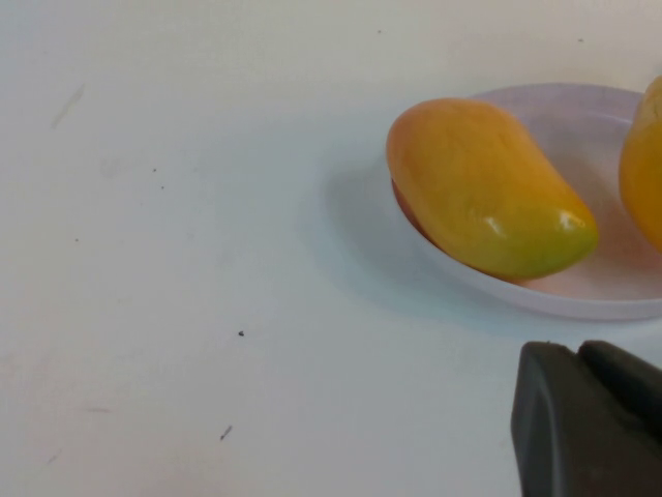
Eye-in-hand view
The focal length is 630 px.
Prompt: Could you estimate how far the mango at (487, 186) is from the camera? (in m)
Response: 0.265 m

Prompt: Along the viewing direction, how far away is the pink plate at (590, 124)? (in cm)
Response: 38.1 cm

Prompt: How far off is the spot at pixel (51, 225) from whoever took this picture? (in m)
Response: 0.363 m

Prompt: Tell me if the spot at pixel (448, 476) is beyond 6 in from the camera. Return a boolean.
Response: true

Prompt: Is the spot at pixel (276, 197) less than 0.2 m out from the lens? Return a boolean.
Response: false

